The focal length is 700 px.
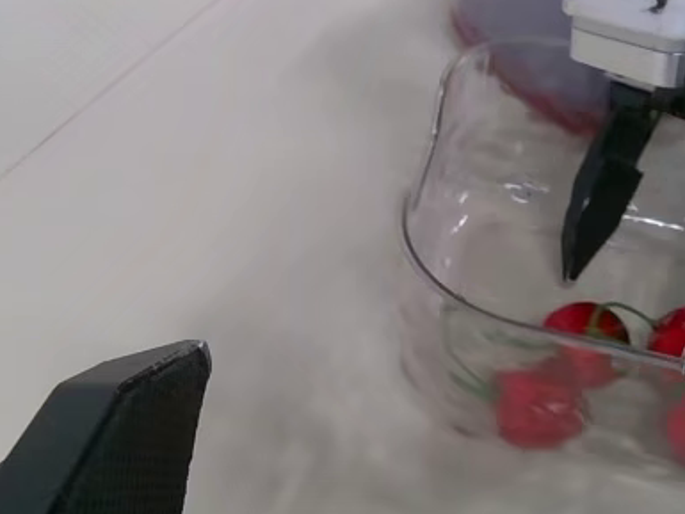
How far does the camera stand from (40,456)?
65 millimetres

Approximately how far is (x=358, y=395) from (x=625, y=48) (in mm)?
138

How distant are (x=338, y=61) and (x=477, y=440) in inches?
9.29

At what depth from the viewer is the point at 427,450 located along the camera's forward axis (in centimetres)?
22.8

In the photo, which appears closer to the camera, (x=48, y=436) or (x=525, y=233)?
(x=48, y=436)

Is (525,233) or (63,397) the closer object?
(63,397)

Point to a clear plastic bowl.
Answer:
(427, 240)

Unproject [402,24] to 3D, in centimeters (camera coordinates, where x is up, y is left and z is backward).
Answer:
(13.5, -3.6, -41.9)

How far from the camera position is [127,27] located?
1.352 ft

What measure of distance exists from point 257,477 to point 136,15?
30.5cm

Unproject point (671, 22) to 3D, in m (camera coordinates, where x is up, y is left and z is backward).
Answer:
(0.052, -0.074, -0.156)

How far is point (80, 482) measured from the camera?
0.203 ft

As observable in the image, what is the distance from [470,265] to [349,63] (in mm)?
157

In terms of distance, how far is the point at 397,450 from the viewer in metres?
0.228

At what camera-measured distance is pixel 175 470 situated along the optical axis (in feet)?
0.278

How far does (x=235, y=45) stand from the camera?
1.310 ft

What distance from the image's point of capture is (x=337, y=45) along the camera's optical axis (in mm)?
401

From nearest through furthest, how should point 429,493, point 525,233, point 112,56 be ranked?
point 429,493 < point 525,233 < point 112,56
